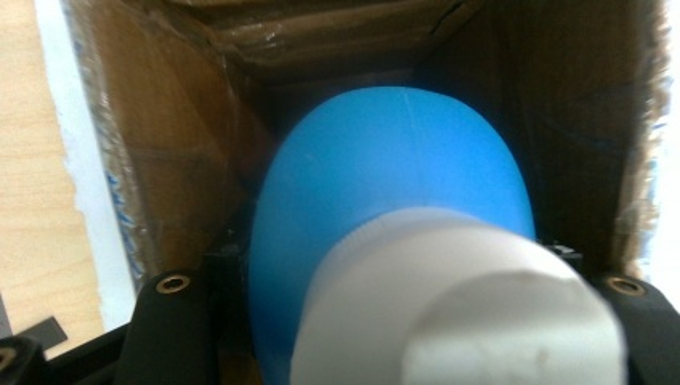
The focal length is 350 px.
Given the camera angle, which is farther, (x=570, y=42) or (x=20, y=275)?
(x=20, y=275)

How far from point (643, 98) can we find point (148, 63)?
100 mm

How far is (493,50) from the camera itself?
11.5cm

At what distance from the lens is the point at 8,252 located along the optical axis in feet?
0.82

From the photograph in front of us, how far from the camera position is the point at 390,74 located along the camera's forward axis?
0.21 meters

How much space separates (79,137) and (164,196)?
20.9 centimetres

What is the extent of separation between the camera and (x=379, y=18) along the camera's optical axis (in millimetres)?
125

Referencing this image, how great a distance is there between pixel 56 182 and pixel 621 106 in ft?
1.01

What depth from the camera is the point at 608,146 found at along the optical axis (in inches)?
2.86

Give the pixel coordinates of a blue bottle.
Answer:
(385, 209)

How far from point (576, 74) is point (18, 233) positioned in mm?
336

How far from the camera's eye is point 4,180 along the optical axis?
0.24 m

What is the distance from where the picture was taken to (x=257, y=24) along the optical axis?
0.12 metres

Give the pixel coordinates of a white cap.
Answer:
[457,305]

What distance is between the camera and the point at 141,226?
70 millimetres

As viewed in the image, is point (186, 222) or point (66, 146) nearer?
point (186, 222)

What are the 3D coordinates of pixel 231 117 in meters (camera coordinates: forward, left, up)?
(0.128, 0.040, 0.028)

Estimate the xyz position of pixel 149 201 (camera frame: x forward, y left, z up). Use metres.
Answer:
(0.071, 0.039, -0.002)

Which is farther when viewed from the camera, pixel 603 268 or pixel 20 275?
pixel 20 275
